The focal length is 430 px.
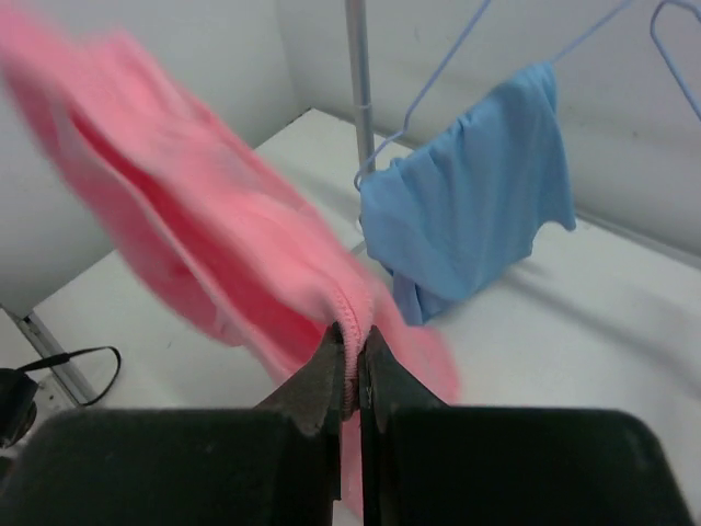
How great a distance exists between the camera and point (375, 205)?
0.43m

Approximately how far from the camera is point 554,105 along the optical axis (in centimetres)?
42.3

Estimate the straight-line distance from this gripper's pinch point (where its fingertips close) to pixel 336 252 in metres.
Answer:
0.04

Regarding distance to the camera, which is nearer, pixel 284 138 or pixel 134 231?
pixel 134 231

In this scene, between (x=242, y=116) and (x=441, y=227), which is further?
(x=242, y=116)

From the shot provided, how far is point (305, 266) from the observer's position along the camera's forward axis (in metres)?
0.16

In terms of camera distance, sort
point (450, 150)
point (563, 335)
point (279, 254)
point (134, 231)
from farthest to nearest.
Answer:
point (563, 335)
point (450, 150)
point (134, 231)
point (279, 254)

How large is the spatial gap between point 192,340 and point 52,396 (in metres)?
0.19

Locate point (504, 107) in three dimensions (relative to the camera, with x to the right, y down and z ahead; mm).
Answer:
(145, -154, 418)

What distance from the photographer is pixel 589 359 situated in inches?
22.04

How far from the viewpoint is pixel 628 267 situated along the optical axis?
63.7 centimetres

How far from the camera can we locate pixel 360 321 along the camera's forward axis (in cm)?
13.7

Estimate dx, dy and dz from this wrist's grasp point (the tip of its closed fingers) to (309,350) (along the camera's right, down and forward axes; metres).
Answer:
(-0.017, 0.011, 0.025)

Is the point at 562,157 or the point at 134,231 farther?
the point at 562,157

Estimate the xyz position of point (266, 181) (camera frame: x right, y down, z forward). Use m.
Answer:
(-0.038, -0.036, 0.182)

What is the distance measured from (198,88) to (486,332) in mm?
757

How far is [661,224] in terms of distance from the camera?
0.68 m

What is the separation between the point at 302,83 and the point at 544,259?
0.73 meters

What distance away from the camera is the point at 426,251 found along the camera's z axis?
0.49m

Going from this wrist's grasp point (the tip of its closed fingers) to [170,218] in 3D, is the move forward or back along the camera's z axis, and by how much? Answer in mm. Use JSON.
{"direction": "forward", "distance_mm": 36}

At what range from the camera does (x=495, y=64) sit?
0.70 m

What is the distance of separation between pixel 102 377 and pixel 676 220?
89.8cm

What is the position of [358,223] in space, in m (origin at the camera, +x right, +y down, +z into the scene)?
(0.005, -0.073, 0.731)

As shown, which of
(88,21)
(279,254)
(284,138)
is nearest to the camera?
(279,254)

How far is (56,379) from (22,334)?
0.471 ft

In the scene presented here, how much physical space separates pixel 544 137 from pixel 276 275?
38.5cm

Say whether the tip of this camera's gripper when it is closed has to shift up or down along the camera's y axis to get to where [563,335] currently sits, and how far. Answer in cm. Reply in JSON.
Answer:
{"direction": "down", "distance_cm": 7.2}
